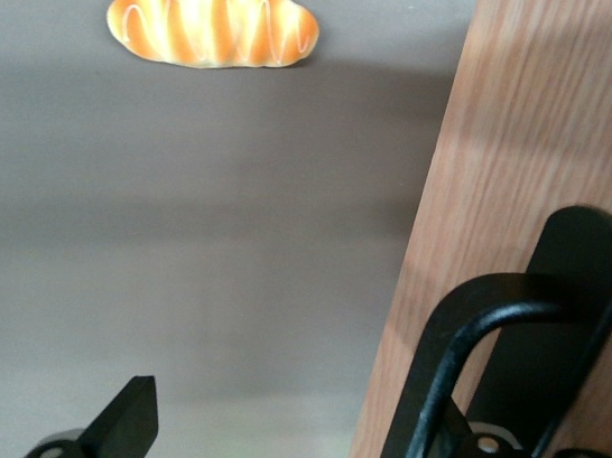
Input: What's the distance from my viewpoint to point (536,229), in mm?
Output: 140 mm
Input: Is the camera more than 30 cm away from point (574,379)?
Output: No
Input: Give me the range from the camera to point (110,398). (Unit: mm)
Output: 438 mm
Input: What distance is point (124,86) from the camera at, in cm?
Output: 31.2 cm
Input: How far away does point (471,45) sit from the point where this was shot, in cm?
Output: 18.2 cm
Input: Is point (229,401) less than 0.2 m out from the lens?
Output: No
